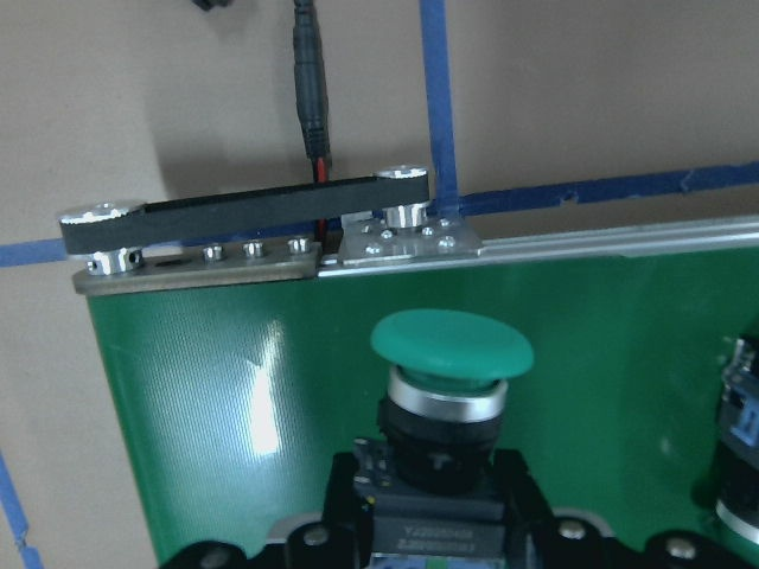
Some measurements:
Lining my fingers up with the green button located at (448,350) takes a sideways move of 0.003 m to the right.
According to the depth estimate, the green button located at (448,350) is 0.126 m from the camera.
